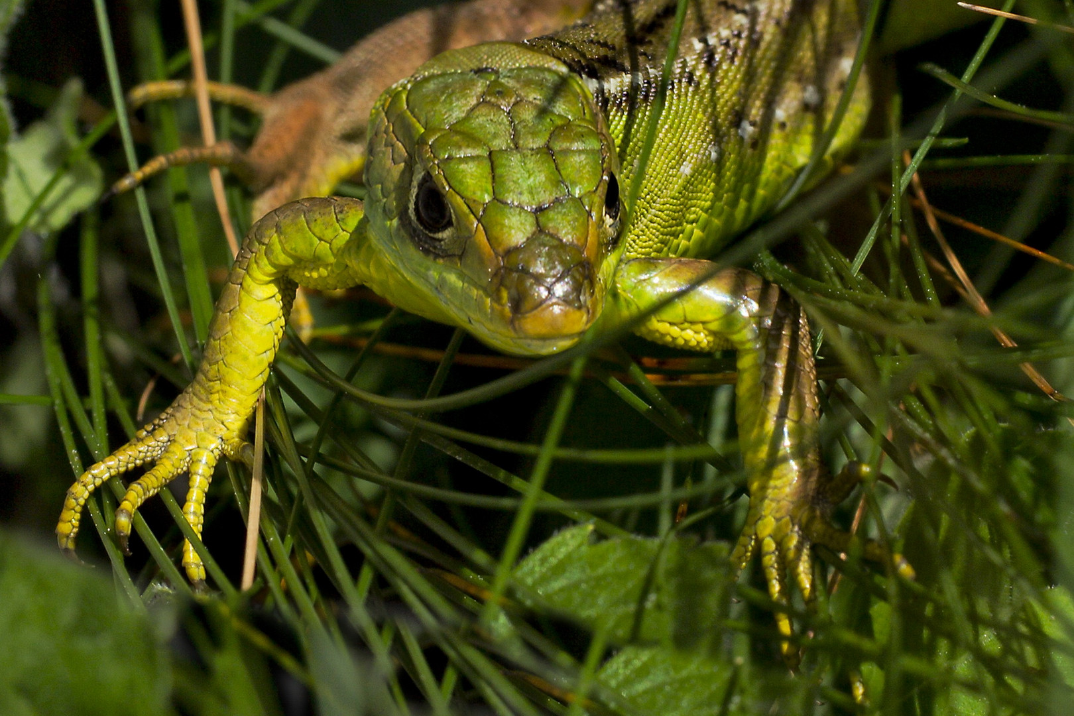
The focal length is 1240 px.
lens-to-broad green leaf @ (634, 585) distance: 100 mm.
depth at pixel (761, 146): 137 mm.
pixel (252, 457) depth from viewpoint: 118 mm.
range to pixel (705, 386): 131 mm.
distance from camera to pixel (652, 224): 129 mm.
